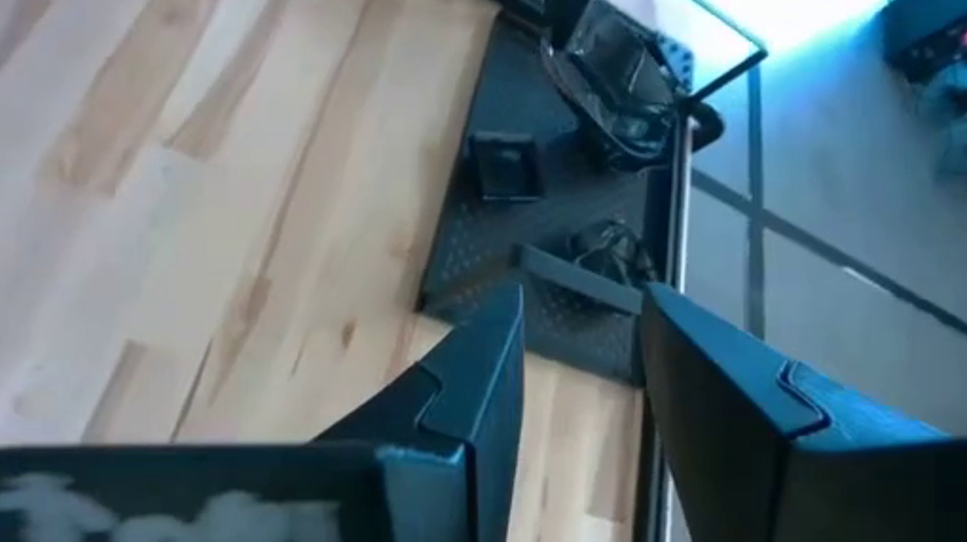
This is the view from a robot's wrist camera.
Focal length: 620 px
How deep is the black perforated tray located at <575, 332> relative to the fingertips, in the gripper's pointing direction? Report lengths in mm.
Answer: Approximately 381 millimeters.
